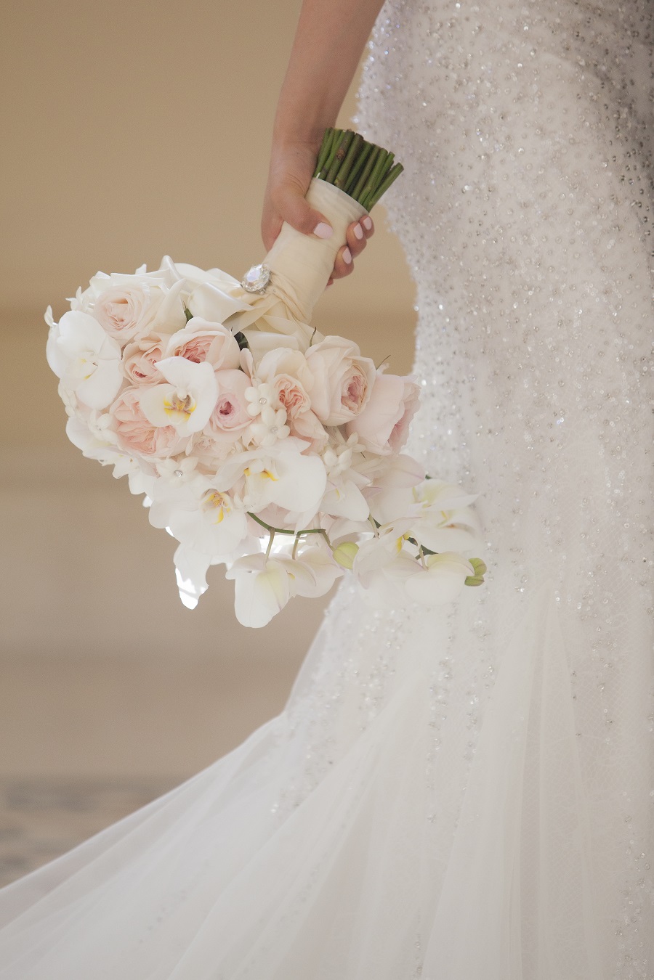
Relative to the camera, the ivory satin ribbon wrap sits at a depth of 44.1 inches.
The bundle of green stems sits 45.9 inches from the camera.
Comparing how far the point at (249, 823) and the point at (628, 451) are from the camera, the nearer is the point at (628, 451).
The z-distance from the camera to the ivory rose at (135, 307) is 40.1 inches.
